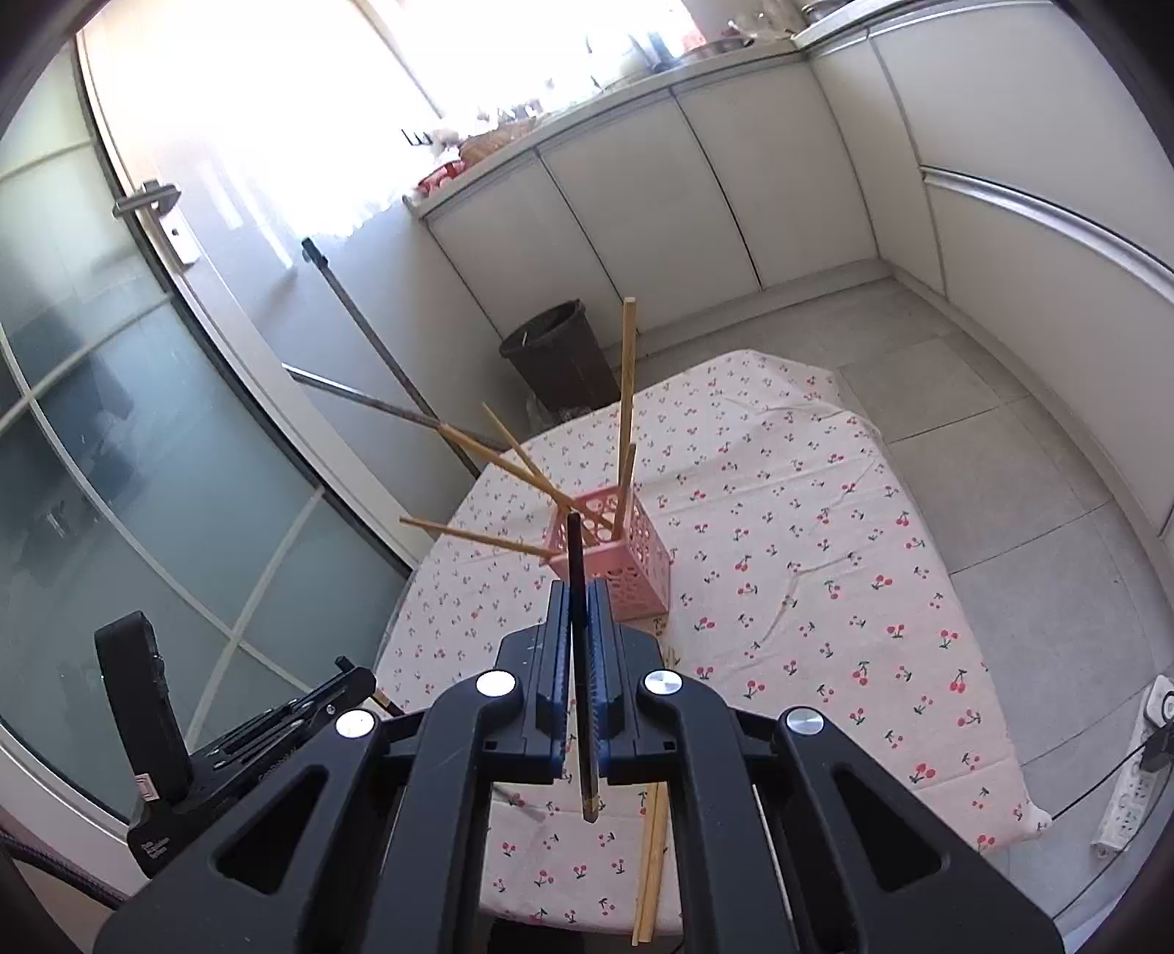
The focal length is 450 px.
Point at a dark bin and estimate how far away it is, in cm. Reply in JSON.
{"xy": [556, 352], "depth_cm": 108.8}
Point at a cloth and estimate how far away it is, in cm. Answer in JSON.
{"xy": [813, 591], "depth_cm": 31.9}
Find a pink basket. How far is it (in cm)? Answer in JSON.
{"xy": [633, 564], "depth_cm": 34.1}
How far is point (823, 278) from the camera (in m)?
1.09
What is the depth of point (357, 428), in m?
0.78
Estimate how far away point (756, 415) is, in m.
0.49
